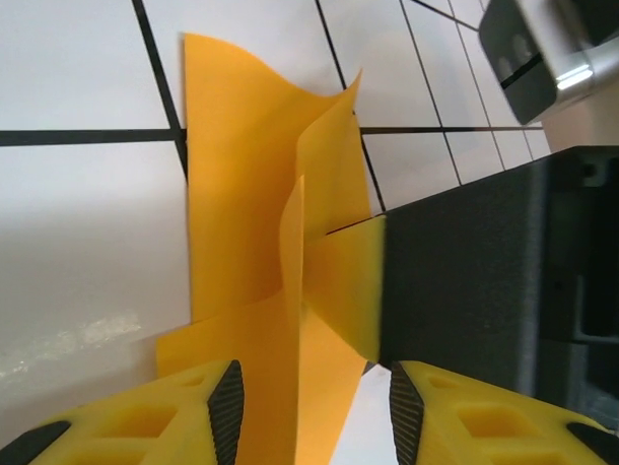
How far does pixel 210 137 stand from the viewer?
13.5 cm

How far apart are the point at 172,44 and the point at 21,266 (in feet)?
0.278

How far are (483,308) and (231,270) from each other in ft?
0.249

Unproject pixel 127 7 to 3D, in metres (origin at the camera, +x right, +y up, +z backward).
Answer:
(-0.057, 0.070, -0.125)

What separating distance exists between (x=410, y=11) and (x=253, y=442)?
0.939 feet

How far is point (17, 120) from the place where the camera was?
3.80 inches

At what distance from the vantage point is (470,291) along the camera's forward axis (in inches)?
3.44

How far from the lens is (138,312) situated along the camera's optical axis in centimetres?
10.6

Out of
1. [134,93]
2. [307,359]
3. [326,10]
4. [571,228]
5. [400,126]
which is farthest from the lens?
[400,126]

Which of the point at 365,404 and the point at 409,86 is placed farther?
the point at 409,86

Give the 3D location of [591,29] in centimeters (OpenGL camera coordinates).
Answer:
(7.5, 5.4, -10.6)

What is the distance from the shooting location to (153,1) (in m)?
0.132

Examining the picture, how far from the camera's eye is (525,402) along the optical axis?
0.070 metres

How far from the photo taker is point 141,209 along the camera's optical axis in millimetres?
113

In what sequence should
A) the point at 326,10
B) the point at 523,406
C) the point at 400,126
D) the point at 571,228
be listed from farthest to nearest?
the point at 400,126 > the point at 326,10 > the point at 571,228 > the point at 523,406

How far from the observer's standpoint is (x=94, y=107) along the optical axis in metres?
0.111

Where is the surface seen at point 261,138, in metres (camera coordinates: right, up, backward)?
(-0.018, 0.035, -0.151)

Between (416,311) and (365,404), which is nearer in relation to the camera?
(416,311)

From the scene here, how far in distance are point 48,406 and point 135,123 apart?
3.03 inches

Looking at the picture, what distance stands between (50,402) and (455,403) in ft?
0.281

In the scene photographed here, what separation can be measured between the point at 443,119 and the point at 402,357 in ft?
0.736

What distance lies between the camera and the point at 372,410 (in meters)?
0.160
